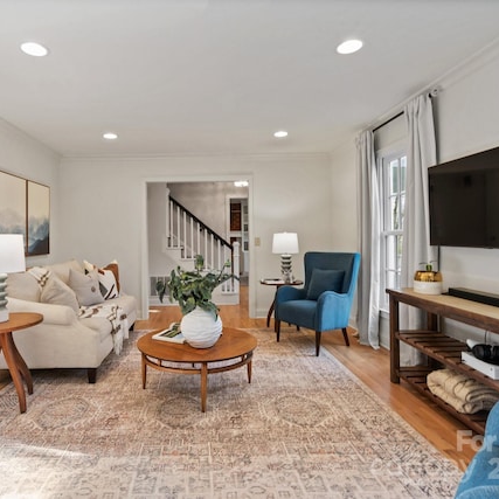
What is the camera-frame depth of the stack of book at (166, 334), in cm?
277.8
